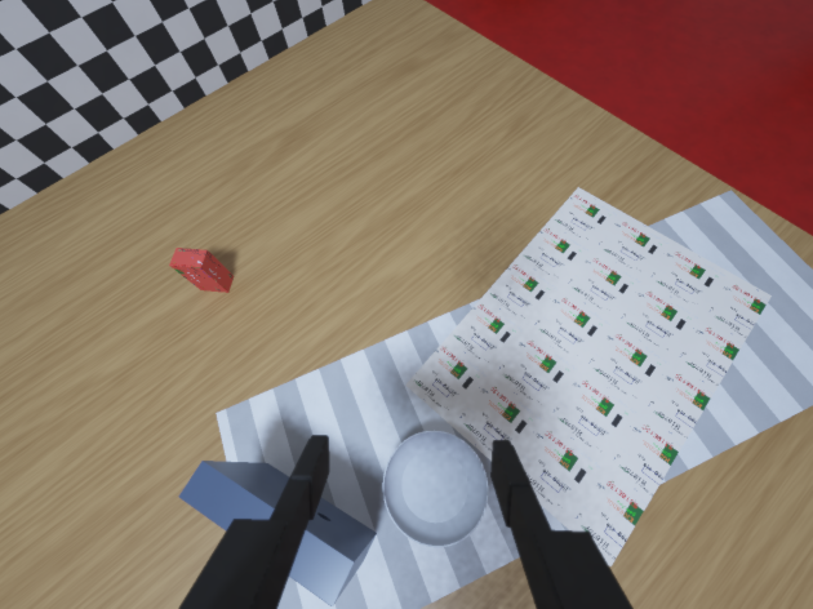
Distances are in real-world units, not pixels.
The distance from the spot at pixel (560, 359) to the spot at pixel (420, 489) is 7 inches.
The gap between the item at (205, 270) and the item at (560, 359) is 8 inches.
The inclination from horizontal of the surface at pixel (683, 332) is 0°.
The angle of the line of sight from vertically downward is 23°.
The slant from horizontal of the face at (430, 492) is 0°.
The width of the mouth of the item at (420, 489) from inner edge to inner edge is 3 inches.
